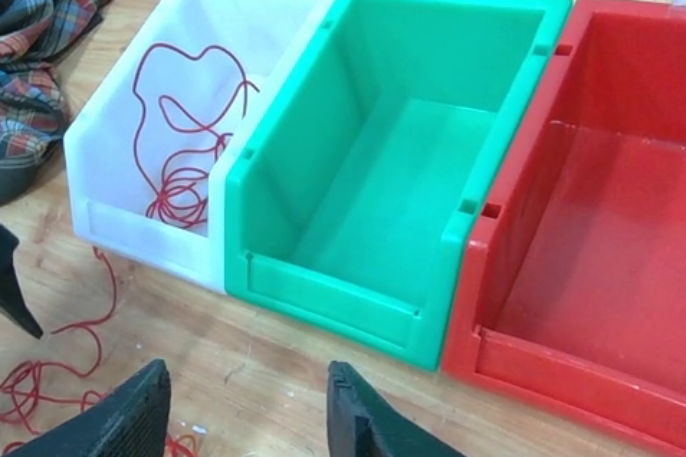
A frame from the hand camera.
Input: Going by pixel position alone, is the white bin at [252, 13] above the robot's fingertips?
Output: yes
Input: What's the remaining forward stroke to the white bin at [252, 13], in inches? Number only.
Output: 12.0
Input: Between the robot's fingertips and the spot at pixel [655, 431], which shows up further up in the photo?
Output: the robot's fingertips
